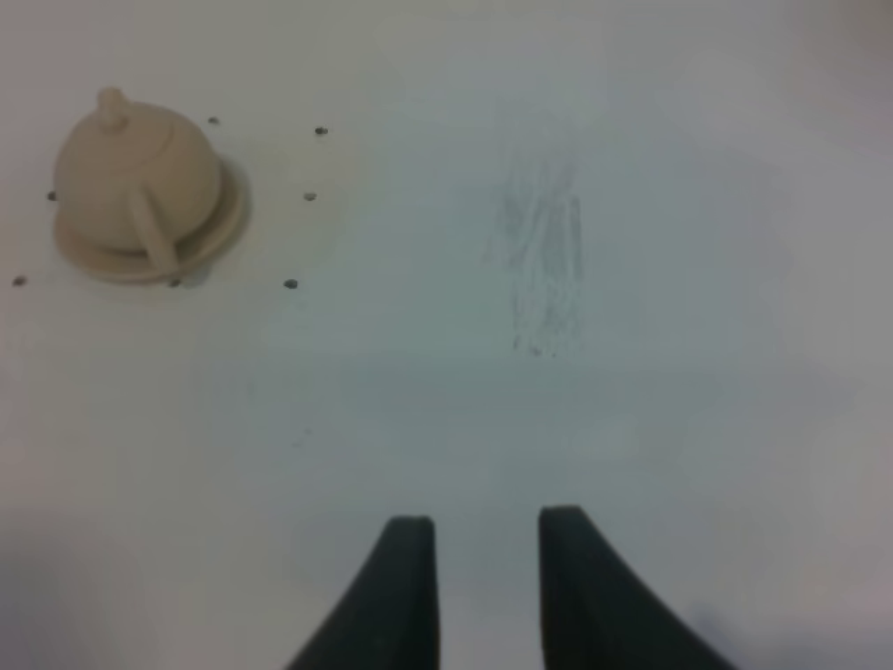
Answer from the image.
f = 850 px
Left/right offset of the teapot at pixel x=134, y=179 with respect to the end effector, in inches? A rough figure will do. 6 inches left.
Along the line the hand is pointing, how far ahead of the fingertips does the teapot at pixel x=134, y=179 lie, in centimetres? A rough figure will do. Close to 35 centimetres.
